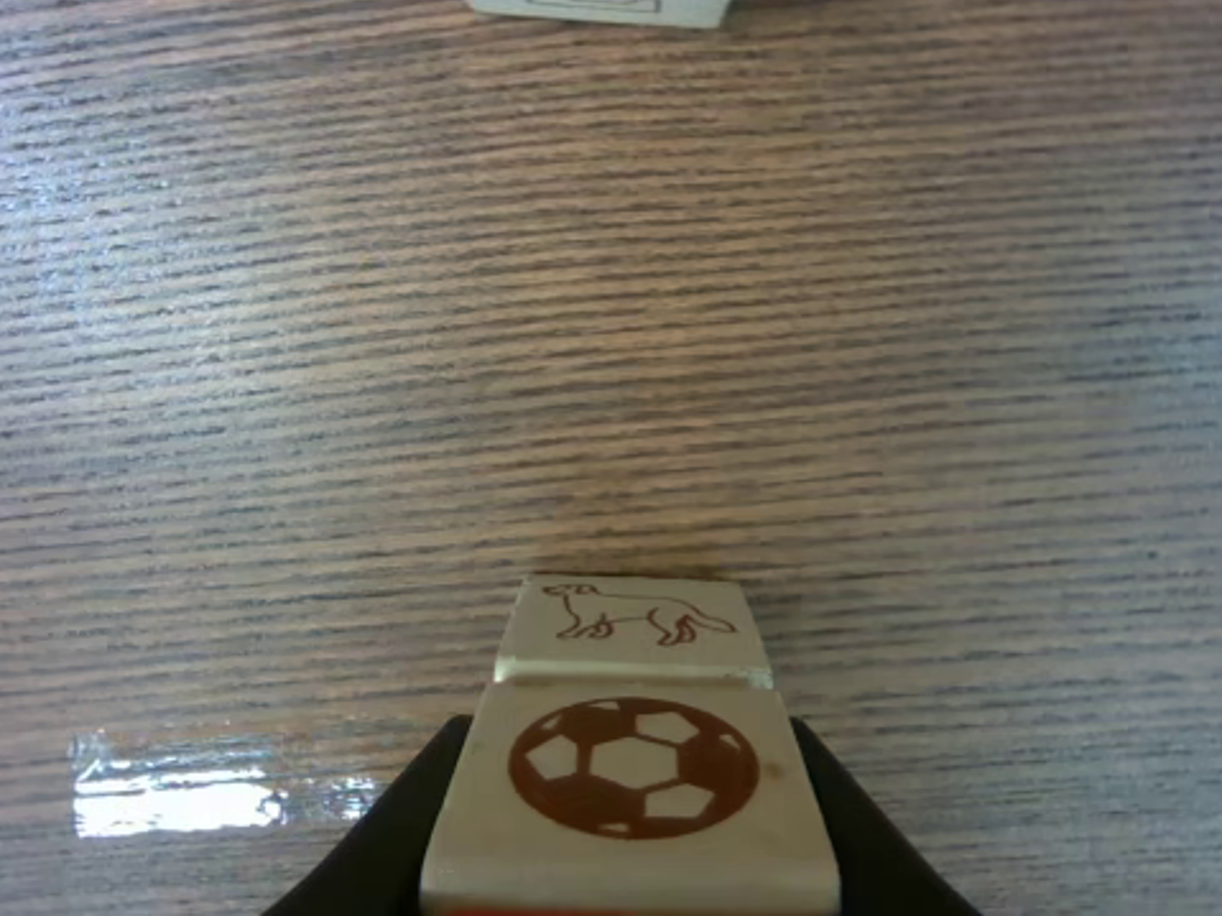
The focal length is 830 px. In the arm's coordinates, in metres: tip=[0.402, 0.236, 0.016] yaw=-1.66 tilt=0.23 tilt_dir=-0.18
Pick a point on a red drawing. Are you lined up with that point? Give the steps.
Red drawing: at (600, 611)
Spot straight below the gripper: (625, 655)
Error right in the image: about -0.004 m
Error up in the image: about 0.011 m
Image right, in the arm's axes = (cos(yaw), sin(yaw)) = (cos(-1.66), sin(-1.66)) = (-0.089, -0.996)
Image up, in the arm's axes = (-sin(yaw), cos(yaw)) = (0.996, -0.089)
Move = error right * image right + error up * image up = -0.004 * (-0.089, -0.996) + 0.011 * (0.996, -0.089) = (0.011, 0.003) m
Target = tip + move = (0.402, 0.236) + (0.011, 0.003) = (0.413, 0.239) m
Length of the move = sqrt(0.011^2 + 0.003^2) = 0.011 m
Lined up (within 0.02 m)? 0.011 < 0.02, so yes
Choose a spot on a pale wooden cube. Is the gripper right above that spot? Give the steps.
Pale wooden cube: at (628, 799)
Spot straight below the gripper: (625, 655)
Error right in the image: about -0.001 m
Error up in the image: about 0.009 m (as if seen from straight overhead; perspective puts the point's pixel below the landing spot)
Image right, in the arm's axes = (cos(yaw), sin(yaw)) = (cos(-1.66), sin(-1.66)) = (-0.089, -0.996)
Image up, in the arm's axes = (-sin(yaw), cos(yaw)) = (0.996, -0.089)
Move = error right * image right + error up * image up = -0.001 * (-0.089, -0.996) + 0.009 * (0.996, -0.089) = (0.009, 0.000) m
Target = tip + move = (0.402, 0.236) + (0.009, 0.000) = (0.411, 0.236) m
Length of the move = sqrt(0.009^2 + 0.000^2) = 0.009 m
Lined up (within 0.02 m)? 0.009 < 0.02, so yes
